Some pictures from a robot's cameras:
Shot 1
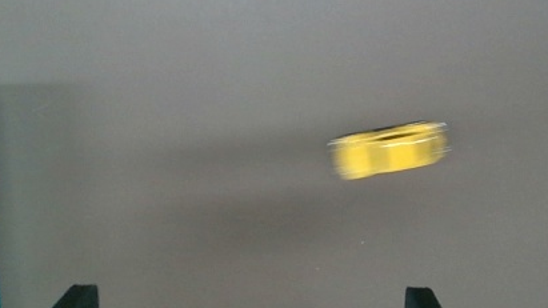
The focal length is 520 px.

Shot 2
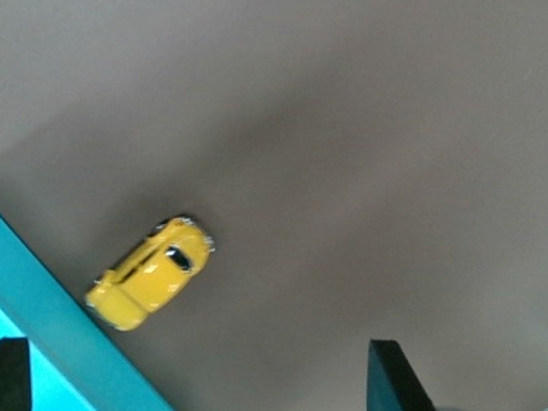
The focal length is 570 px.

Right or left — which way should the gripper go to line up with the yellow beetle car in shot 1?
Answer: Right.
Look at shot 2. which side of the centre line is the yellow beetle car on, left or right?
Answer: Left.
